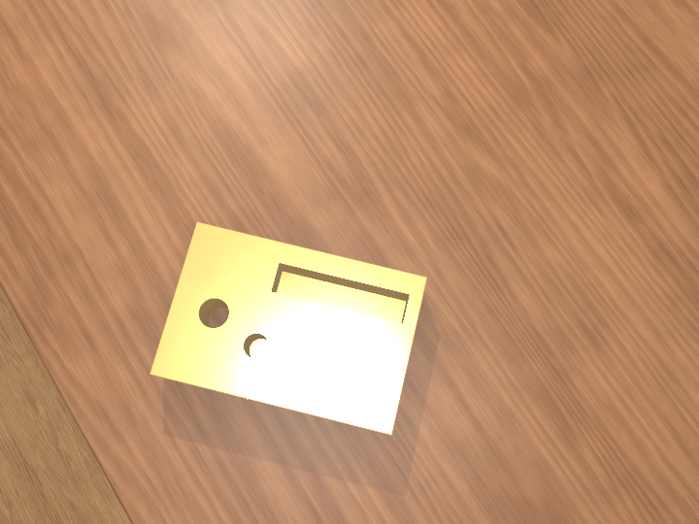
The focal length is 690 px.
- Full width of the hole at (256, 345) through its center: 1.5 cm
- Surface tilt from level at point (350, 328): 0°
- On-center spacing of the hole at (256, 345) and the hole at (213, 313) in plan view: 3.4 cm
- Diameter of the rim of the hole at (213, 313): 1.9 cm
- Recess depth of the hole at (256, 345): 2.7 cm
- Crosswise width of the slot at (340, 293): 1.9 cm
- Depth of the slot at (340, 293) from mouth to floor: 2.4 cm
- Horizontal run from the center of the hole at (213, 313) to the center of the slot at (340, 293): 8.0 cm
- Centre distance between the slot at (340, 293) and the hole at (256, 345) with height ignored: 6.2 cm
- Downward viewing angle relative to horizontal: 77°
